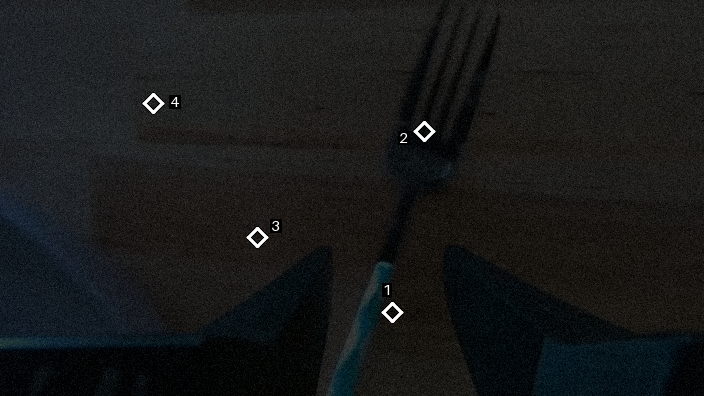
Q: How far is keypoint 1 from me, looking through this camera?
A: 0.130 m
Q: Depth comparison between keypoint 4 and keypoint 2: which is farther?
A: keypoint 4
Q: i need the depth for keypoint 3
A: 0.142 m
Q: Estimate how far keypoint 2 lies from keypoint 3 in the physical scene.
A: 0.075 m
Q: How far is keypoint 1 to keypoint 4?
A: 0.128 m
